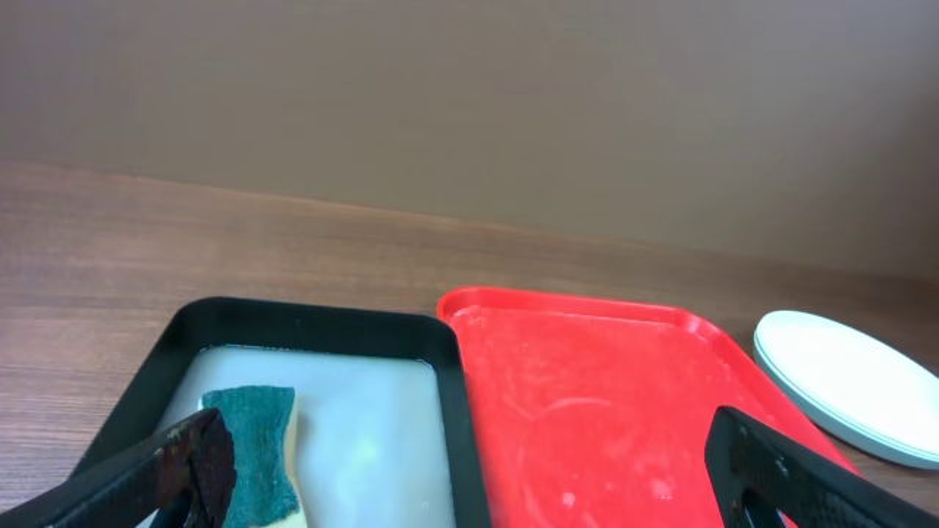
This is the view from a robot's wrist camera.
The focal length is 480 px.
(1) From the tips of the fingers, how far forward along the approach axis is the tray at (602,376)? No need to be exact.
Solution: 252 mm
(2) Estimate the distance from the fingertips to the sponge. No need to be exact.
Solution: 220 mm
(3) teleop check: sideways distance from claw to the tray at (602,376)? No need to be exact.
Solution: Right 112 mm
